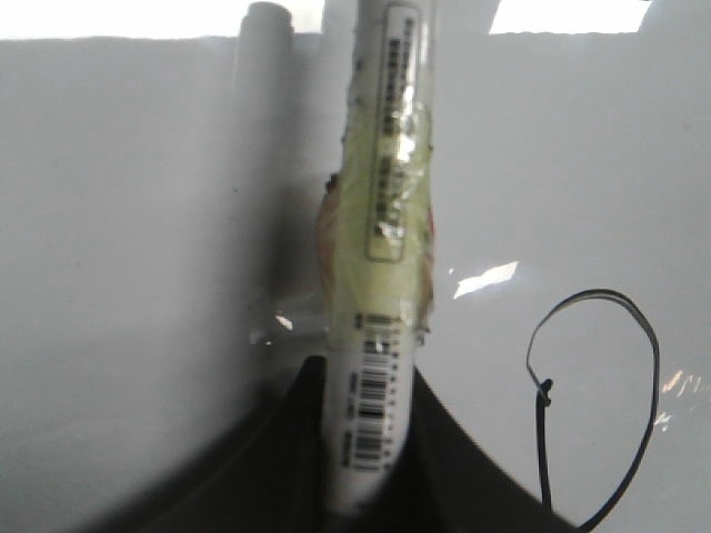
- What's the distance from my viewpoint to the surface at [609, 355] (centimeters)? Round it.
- 16 cm, roughly.
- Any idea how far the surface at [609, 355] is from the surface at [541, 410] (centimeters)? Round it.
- Looks like 3 cm.
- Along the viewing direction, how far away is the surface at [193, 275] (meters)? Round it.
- Close to 0.10 m.
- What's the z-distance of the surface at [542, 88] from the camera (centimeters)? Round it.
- Approximately 15 cm.
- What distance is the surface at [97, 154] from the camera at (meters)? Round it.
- Maybe 0.09 m.
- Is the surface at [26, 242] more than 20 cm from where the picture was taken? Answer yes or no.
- no
